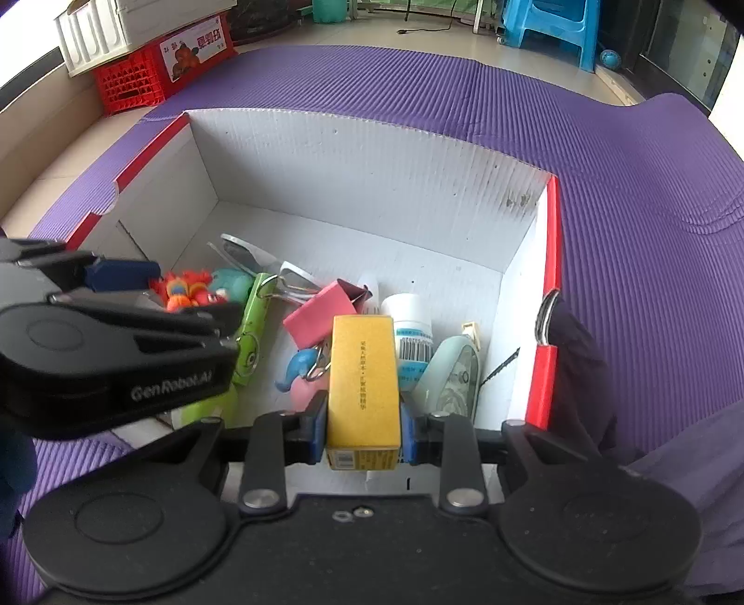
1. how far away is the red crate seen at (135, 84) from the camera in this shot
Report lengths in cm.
52.1 cm.
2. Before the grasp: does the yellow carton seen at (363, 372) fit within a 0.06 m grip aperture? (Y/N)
Y.
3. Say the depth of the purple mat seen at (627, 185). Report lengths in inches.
15.1 in.
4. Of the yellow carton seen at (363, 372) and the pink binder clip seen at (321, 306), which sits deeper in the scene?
The pink binder clip.
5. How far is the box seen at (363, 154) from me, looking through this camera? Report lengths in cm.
21.5 cm.
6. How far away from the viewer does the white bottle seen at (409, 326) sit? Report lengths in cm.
21.1 cm.
